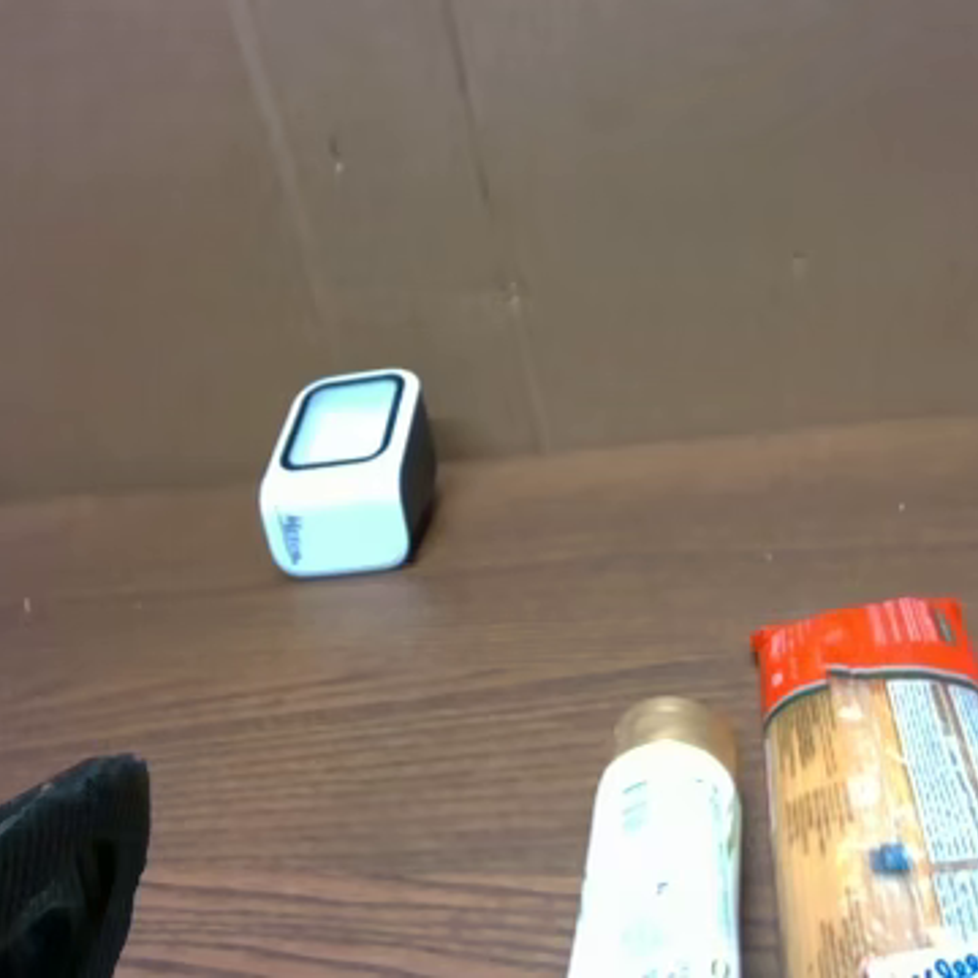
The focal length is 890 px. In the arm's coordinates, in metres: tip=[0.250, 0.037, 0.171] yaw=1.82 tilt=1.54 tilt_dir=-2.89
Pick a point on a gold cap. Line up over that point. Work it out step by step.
Gold cap: pixel (669, 718)
Going straight down, the gripper lands: below the image
Error right in the image ≈ 0.010 m
Error up in the image ≈ 0.167 m
Image right, in the arm's axes = (cos(yaw), sin(yaw)) = (cos(1.82), sin(1.82)) = (-0.247, 0.969)
Image up, in the arm's axes = (-sin(yaw), cos(yaw)) = (-0.969, -0.247)
Move = error right × image right + error up × image up = 0.010 × (-0.247, 0.969) + 0.167 × (-0.969, -0.247) = (-0.164, -0.032) m
Goal = tip + move = (0.250, 0.037) + (-0.164, -0.032) = (0.086, 0.005) m
Distance to move = √((-0.164)² + (-0.032)²) = 0.167 m
Already lined up (within 0.02 m)? 0.167 ≥ 0.02, so no
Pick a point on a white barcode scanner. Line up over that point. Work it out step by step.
White barcode scanner: pixel (349, 479)
Going straight down, the gripper lands: below the image
Error right in the image ≈ -0.158 m
Error up in the image ≈ 0.400 m
Image right, in the arm's axes = (cos(yaw), sin(yaw)) = (cos(1.82), sin(1.82)) = (-0.247, 0.969)
Image up, in the arm's axes = (-sin(yaw), cos(yaw)) = (-0.969, -0.247)
Move = error right × image right + error up × image up = -0.158 × (-0.247, 0.969) + 0.400 × (-0.969, -0.247) = (-0.349, -0.252) m
Goal = tip + move = (0.250, 0.037) + (-0.349, -0.252) = (-0.099, -0.215) m
Distance to move = √((-0.349)² + (-0.252)²) = 0.430 m
Already lined up (within 0.02 m)? 0.430 ≥ 0.02, so no
